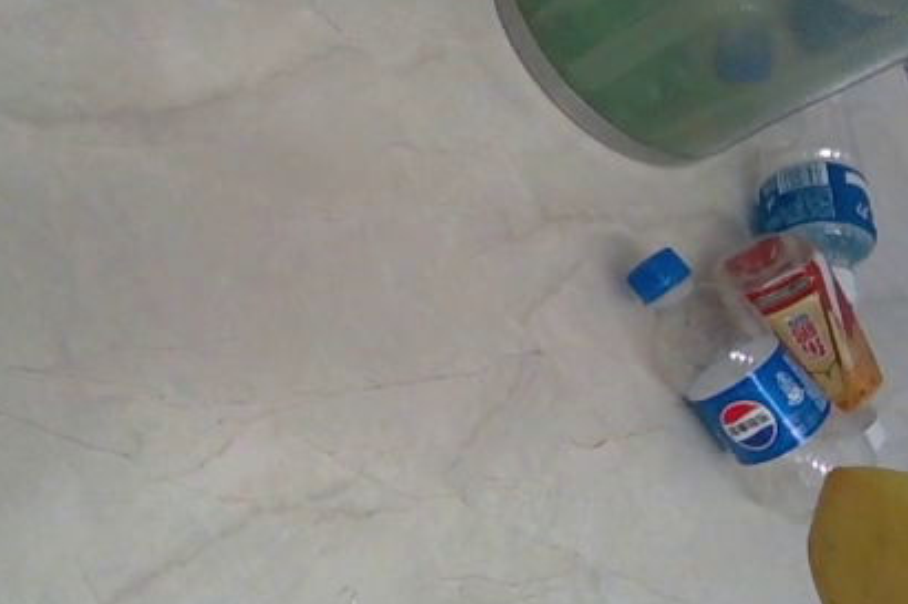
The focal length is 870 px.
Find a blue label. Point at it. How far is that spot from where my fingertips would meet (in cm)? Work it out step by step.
Where the fingertips would meet: at (375, 519), depth ≈ 9.3 cm
Blue label: at (771, 410), depth ≈ 42.9 cm
Ahead = object depth - fingertip depth = 42.9 - 9.3 = 33.6 cm
Right of the fingertips ≈ 19.9 cm
Down from the fingertips ≈ 7.4 cm
Straight-line distance = √(ahead² + right² + down²) = √(33.6² + 19.9² + 7.4²) = 39.7 cm
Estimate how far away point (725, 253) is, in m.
0.55
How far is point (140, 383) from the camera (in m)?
0.33
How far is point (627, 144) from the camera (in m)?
0.53
